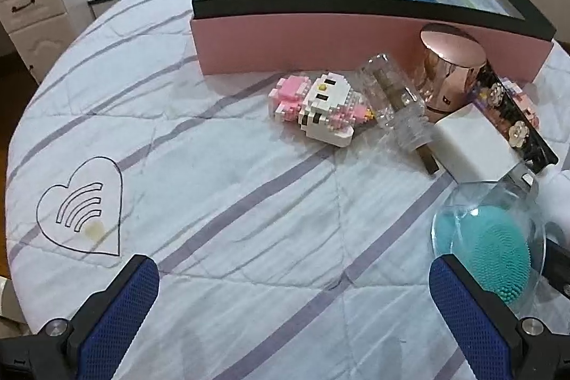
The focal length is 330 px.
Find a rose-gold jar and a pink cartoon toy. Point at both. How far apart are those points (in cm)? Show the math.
Rose-gold jar: pixel (453, 56), depth ≈ 17.0 cm
Pink cartoon toy: pixel (326, 106), depth ≈ 17.3 cm
Difference in the image plane ≈ 8.4 cm
Depth difference = 17.3 − 17.0 = 0.3 cm
Straight-line distance = √(difference in the image plane² + depth difference²) = √(8.4² + 0.3²) = 8.4 cm
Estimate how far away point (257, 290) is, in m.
0.139
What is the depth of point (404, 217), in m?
0.161
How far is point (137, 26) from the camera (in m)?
0.264
